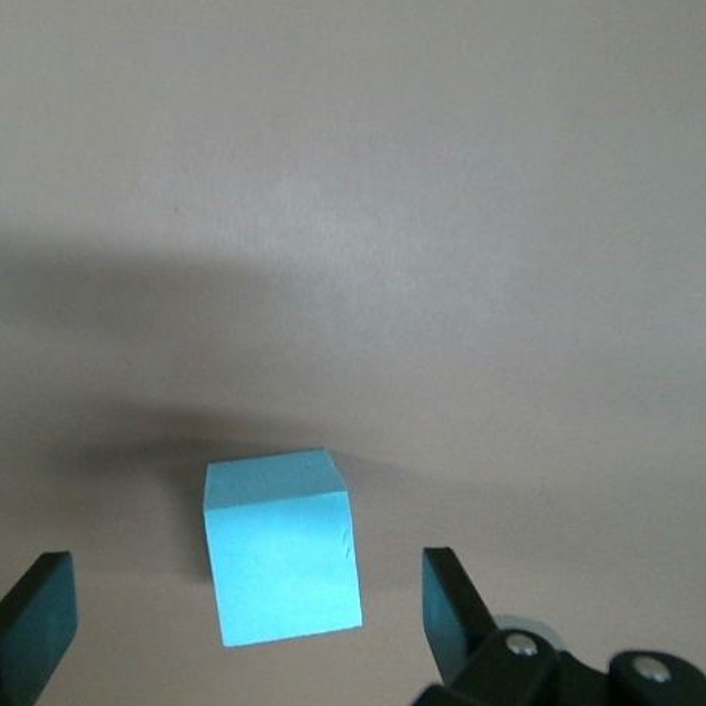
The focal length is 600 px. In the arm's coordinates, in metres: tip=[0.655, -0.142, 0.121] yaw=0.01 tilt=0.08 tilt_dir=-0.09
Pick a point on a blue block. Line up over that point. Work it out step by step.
Blue block: pixel (276, 510)
Going straight down, the gripper lands at: (243, 431)
Offset right in the picture ≈ 0.012 m
Offset up in the picture ≈ -0.017 m
Picture right, in the arm's axes = (cos(yaw), sin(yaw)) = (cos(0.01), sin(0.01)) = (1.000, 0.010)
Picture up, in the arm's axes = (-sin(yaw), cos(yaw)) = (-0.010, 1.000)
Move = offset right × picture right + offset up × picture up = 0.012 × (1.000, 0.010) + (-0.017) × (-0.010, 1.000) = (0.012, -0.017) m
New position = tip + move = (0.655, -0.142) + (0.012, -0.017) = (0.667, -0.159) m
Length of the move = √(0.012² + (-0.017)²) = 0.021 m
Lined up before the move (within 0.02 m)? 0.021 ≥ 0.02, so no
